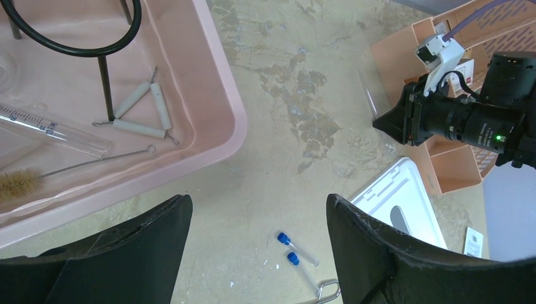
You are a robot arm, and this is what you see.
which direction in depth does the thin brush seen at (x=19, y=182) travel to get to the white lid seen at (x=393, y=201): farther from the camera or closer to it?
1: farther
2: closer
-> 1
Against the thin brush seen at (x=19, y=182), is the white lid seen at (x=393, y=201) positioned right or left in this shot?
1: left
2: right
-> 2
